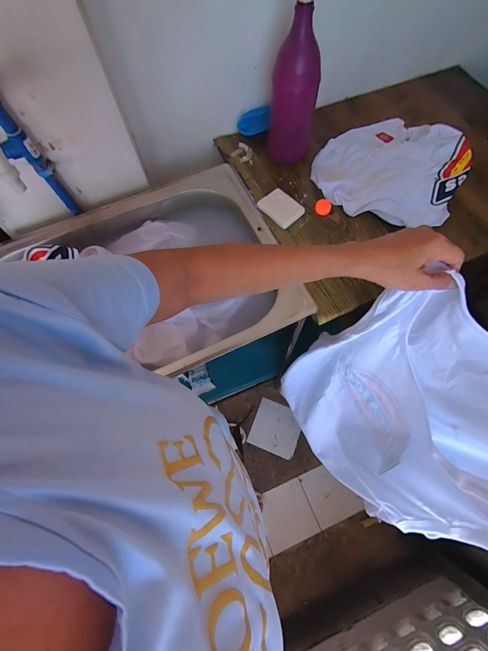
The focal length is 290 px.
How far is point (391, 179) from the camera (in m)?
0.566
